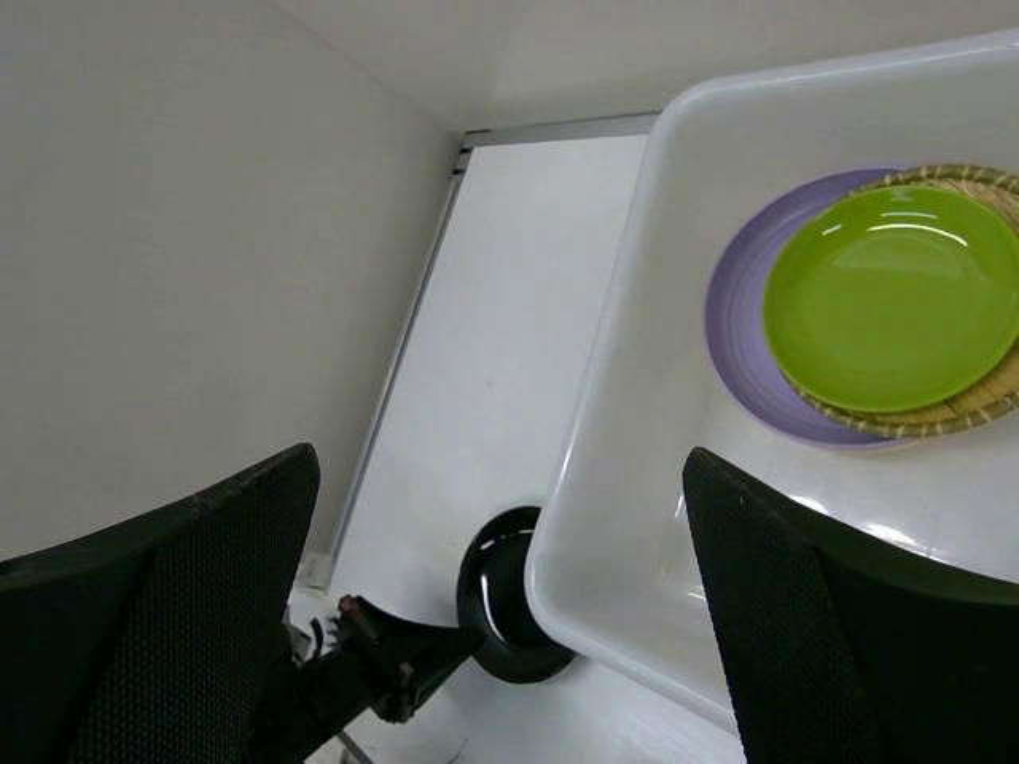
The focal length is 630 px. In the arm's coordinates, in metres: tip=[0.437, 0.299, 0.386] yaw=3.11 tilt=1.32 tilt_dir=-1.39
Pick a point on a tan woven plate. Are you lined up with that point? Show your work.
Tan woven plate: pixel (989, 398)
Spot straight below the gripper: (867, 558)
Offset right in the image ≈ 0.087 m
Offset up in the image ≈ 0.081 m
Image right, in the arm's axes = (cos(yaw), sin(yaw)) = (cos(3.11), sin(3.11)) = (-1.000, 0.032)
Image up, in the arm's axes = (-sin(yaw), cos(yaw)) = (-0.032, -1.000)
Move = offset right * image right + offset up * image up = 0.087 * (-1.000, 0.032) + 0.081 * (-0.032, -1.000) = (-0.090, -0.078) m
New position = tip + move = (0.437, 0.299) + (-0.090, -0.078) = (0.347, 0.221) m
Distance to move = sqrt((-0.090)^2 + (-0.078)^2) = 0.119 m
Lined up (within 0.02 m)? 0.119 >= 0.02, so no
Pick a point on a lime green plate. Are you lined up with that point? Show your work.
Lime green plate: pixel (889, 309)
Spot straight below the gripper: (867, 558)
Offset right in the image ≈ 0.049 m
Offset up in the image ≈ 0.149 m
Image right, in the arm's axes = (cos(yaw), sin(yaw)) = (cos(3.11), sin(3.11)) = (-1.000, 0.032)
Image up, in the arm's axes = (-sin(yaw), cos(yaw)) = (-0.032, -1.000)
Move = offset right * image right + offset up * image up = 0.049 * (-1.000, 0.032) + 0.149 * (-0.032, -1.000) = (-0.054, -0.147) m
New position = tip + move = (0.437, 0.299) + (-0.054, -0.147) = (0.383, 0.152) m
Distance to move = sqrt((-0.054)^2 + (-0.147)^2) = 0.157 m
Lined up (within 0.02 m)? 0.157 >= 0.02, so no
